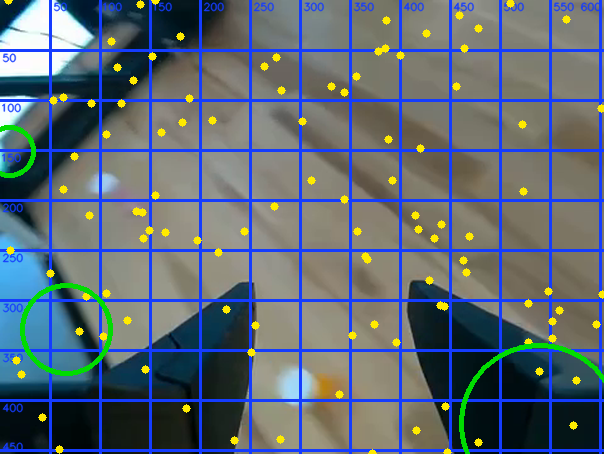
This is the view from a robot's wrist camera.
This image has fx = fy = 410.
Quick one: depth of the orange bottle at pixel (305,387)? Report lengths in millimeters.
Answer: 299
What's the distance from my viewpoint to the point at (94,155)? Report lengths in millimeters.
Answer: 556
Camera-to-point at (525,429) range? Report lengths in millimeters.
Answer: 62
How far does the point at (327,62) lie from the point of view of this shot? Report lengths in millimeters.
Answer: 473
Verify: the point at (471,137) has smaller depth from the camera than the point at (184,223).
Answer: yes
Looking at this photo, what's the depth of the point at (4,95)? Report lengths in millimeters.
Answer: 492
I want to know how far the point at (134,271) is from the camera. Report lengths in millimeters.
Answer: 463
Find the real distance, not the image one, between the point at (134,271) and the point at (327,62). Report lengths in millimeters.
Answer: 327
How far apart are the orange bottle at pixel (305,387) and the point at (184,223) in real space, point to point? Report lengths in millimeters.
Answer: 244
